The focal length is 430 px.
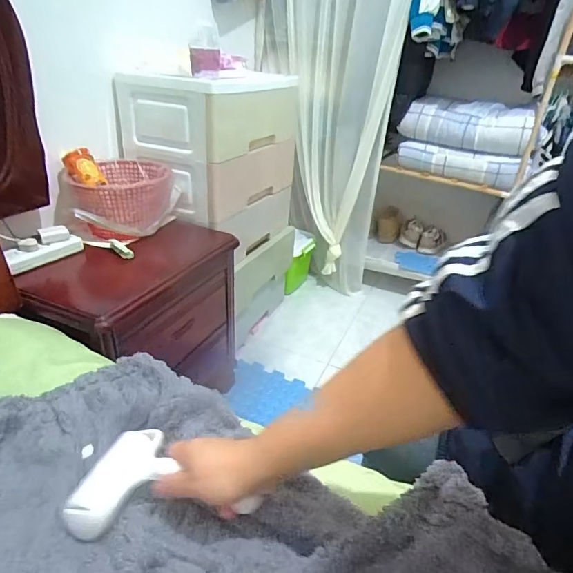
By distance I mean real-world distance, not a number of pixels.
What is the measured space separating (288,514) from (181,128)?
0.874 metres

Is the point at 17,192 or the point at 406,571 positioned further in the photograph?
the point at 17,192

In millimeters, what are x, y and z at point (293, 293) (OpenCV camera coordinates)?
(25, 25, 1656)

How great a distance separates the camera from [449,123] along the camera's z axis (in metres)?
1.430

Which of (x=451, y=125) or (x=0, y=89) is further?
(x=451, y=125)

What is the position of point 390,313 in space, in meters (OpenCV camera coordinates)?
(0.414, 0.106, 1.719)

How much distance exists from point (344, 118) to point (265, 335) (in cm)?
77.4

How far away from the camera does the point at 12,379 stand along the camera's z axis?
56.0cm

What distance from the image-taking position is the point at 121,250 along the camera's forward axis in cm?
90.1

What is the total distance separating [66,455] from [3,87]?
70.1cm

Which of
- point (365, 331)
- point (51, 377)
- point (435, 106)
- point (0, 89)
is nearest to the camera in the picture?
point (51, 377)

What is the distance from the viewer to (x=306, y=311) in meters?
1.605

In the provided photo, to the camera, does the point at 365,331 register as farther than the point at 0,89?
Yes

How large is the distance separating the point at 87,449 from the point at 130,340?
45.6 centimetres

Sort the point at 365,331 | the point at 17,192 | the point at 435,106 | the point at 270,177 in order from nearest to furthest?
the point at 17,192 < the point at 270,177 < the point at 435,106 < the point at 365,331

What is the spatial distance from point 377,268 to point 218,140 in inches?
32.87

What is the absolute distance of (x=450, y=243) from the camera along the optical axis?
1.988 metres

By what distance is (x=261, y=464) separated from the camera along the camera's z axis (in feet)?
1.165

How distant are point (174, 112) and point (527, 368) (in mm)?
958

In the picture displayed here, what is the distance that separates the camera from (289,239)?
60.34 inches

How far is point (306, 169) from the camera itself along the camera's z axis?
1.511 metres

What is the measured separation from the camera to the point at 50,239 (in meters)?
0.852

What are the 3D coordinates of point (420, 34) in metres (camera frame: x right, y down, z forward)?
(0.386, -0.724, 1.240)
